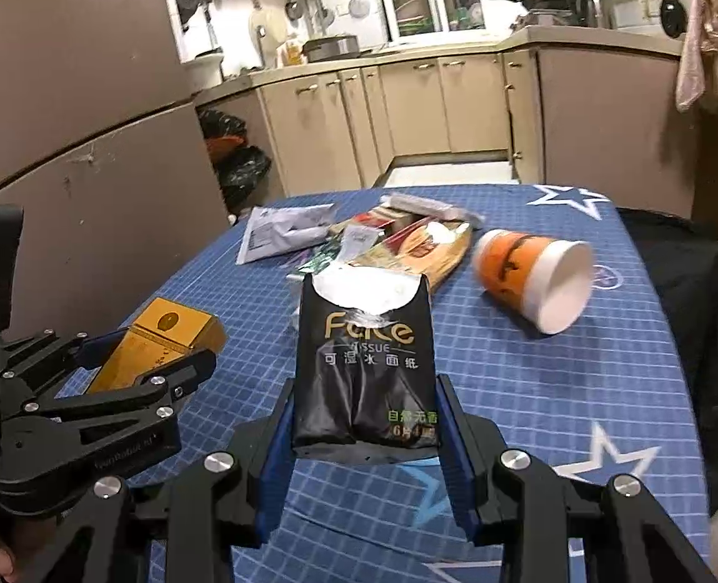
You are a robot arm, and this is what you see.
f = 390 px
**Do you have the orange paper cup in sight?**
yes

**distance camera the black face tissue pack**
104 mm

